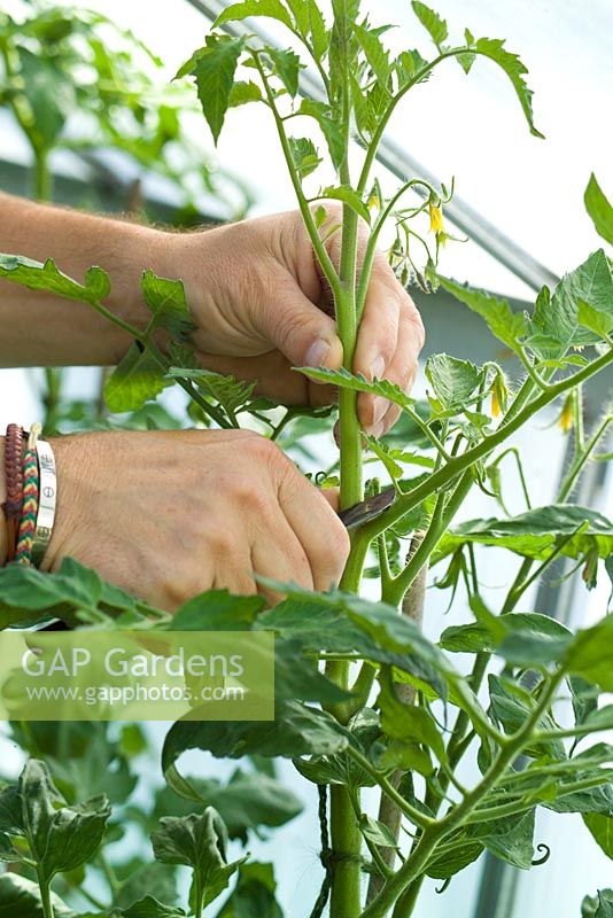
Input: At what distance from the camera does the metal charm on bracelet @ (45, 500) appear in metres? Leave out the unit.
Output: 0.642
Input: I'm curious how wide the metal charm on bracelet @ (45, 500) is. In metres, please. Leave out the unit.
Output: 0.006
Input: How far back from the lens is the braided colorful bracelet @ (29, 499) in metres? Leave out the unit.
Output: 0.640
